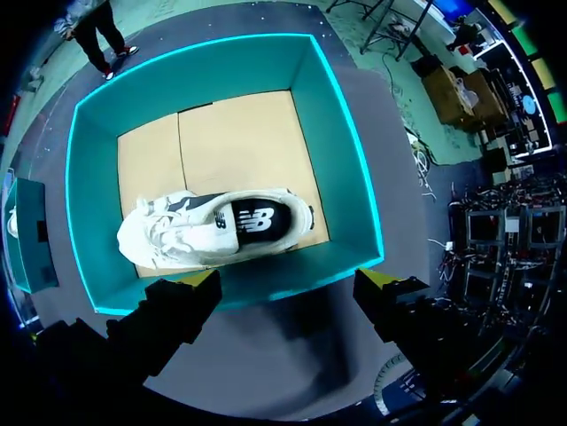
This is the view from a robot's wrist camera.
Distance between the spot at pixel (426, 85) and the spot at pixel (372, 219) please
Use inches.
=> 96.4 inches
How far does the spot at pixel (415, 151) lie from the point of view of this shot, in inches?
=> 51.1 inches
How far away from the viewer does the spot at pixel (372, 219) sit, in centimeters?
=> 18.2 centimeters
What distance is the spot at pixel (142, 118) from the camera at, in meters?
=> 0.231 meters
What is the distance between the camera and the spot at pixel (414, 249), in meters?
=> 0.364 meters
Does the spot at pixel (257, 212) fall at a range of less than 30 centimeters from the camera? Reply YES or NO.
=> YES
